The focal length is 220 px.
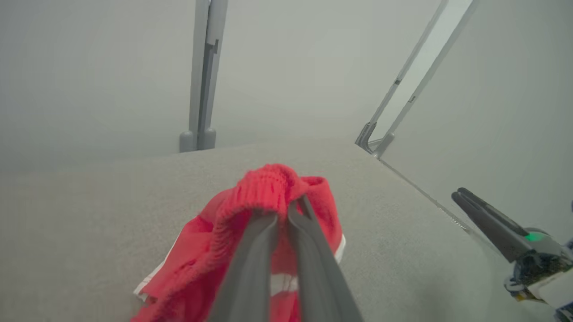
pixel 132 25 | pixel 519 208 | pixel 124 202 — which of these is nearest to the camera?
pixel 124 202

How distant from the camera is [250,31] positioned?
23.01 inches

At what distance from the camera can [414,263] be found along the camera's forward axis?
35.7 centimetres

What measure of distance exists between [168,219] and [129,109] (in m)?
0.398

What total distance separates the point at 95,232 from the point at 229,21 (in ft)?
1.775

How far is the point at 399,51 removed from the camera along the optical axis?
3.353 ft

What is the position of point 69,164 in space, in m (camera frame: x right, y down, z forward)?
(-0.522, -0.016, 0.504)

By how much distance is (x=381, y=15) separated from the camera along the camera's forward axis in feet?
2.666

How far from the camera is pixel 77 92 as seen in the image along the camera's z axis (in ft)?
1.426

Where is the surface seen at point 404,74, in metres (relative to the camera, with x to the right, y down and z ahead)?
(0.632, -0.523, 1.156)

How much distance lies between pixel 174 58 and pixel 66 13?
199 mm

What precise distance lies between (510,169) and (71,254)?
125.4cm

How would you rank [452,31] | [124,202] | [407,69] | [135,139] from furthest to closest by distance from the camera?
[407,69]
[452,31]
[135,139]
[124,202]

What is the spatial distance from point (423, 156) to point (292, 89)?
0.761m

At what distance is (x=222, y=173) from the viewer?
1.241ft

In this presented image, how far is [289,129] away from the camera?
0.941 m

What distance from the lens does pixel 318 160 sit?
0.522 m

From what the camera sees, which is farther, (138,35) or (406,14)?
(406,14)

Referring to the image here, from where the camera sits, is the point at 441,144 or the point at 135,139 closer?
the point at 135,139

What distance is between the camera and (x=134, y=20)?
423 mm

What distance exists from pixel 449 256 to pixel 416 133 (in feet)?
2.874

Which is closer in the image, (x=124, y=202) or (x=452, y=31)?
(x=124, y=202)

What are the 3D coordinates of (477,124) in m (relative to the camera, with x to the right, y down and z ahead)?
(0.809, -0.198, 0.903)
